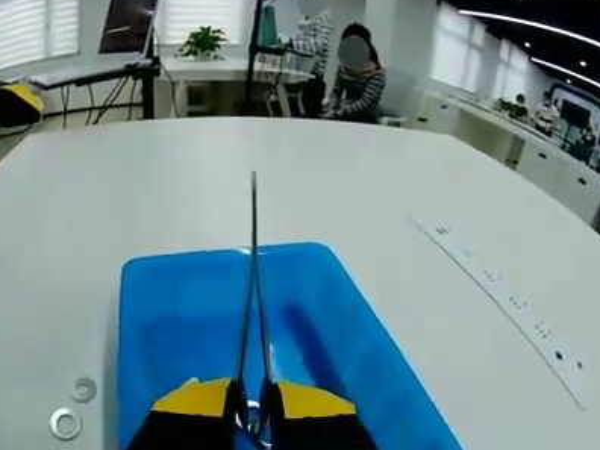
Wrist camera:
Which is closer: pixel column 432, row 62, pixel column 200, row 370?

Pixel column 200, row 370

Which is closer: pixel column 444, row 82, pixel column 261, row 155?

Pixel column 261, row 155

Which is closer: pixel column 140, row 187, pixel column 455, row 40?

Pixel column 140, row 187

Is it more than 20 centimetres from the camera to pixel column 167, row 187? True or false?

True

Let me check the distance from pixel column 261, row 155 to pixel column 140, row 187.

19.4 centimetres

